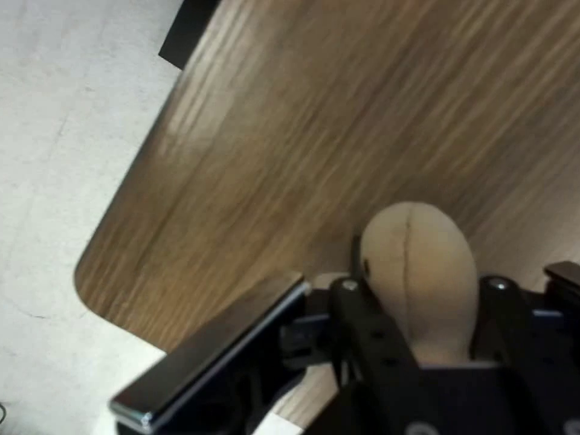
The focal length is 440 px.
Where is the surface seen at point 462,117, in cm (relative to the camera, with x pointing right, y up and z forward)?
(6.0, 3.5, 15.1)

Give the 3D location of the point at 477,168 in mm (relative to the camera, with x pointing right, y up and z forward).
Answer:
(68, 18, 157)

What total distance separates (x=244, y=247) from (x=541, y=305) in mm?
105

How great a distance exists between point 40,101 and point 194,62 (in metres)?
0.918

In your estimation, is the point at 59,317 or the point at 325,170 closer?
the point at 325,170

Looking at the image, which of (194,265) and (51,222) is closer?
(194,265)

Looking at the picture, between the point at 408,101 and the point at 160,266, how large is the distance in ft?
0.374

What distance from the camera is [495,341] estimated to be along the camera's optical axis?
100 millimetres

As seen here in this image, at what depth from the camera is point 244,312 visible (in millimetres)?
114

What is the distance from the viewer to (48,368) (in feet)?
3.735

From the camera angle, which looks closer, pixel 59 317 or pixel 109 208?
pixel 109 208

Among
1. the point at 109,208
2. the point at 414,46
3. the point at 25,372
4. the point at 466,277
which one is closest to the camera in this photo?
the point at 466,277

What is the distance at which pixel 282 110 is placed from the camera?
0.157 metres

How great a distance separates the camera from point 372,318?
0.104 metres

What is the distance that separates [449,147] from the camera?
0.155 m

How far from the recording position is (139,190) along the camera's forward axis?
0.172m

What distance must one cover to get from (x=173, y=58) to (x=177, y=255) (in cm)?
74.3

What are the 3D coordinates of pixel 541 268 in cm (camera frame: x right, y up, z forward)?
(9.8, -2.0, 16.6)

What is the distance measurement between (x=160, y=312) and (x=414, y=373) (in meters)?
0.131

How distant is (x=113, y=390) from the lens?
1.132m

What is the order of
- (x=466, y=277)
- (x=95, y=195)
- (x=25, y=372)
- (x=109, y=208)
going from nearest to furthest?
1. (x=466, y=277)
2. (x=109, y=208)
3. (x=95, y=195)
4. (x=25, y=372)

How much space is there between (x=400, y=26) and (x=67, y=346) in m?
1.184

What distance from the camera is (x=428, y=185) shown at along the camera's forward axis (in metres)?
0.160
